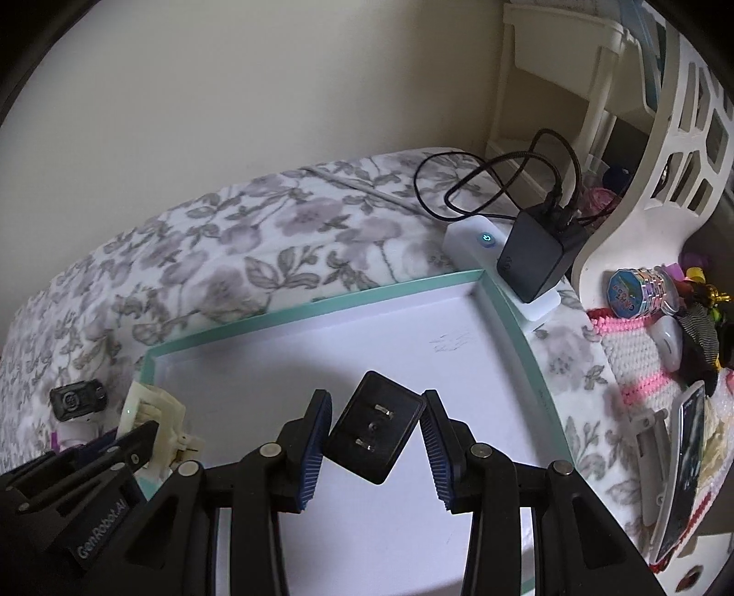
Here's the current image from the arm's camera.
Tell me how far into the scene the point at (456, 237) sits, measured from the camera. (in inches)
9.3 in
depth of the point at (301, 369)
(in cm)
20.4 cm
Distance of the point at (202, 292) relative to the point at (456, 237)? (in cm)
25.1 cm
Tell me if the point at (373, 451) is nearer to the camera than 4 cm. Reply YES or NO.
NO
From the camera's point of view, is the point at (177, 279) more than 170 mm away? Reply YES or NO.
YES
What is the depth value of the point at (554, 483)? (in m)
0.056 m
